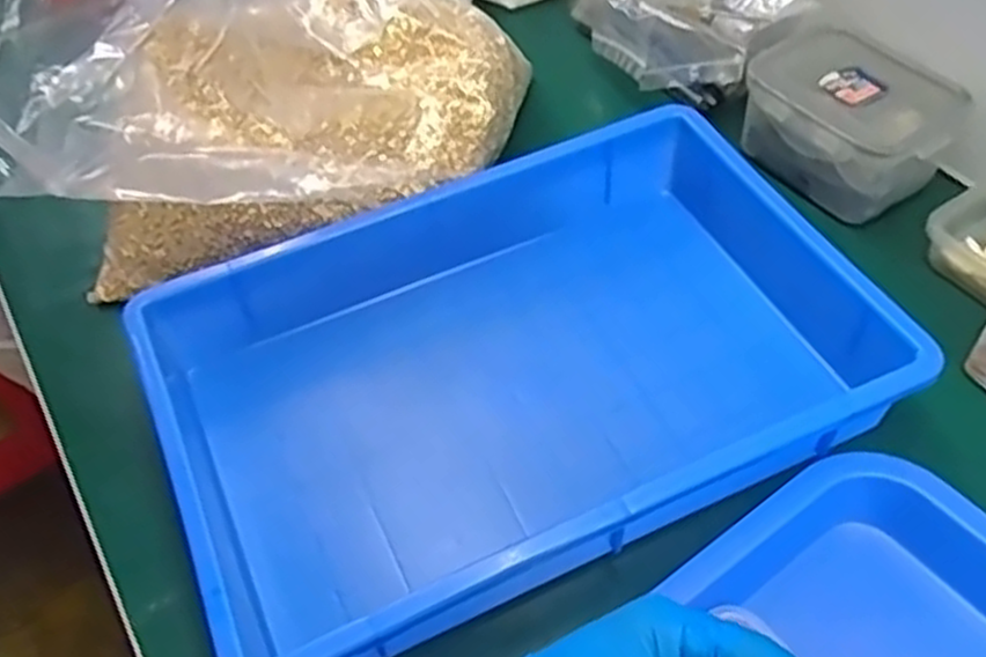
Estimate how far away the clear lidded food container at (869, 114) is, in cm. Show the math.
Edge pixels: (746, 71), (936, 170)
Real size: about 14.2 cm
Apparent size = sqrt((936 - 746)^2 + (170 - 71)^2) = 214 px
Focal length: about 870 px
Depth = focal length * real size / apparent size = 870 * 14.2 / 214 = 57.7 cm
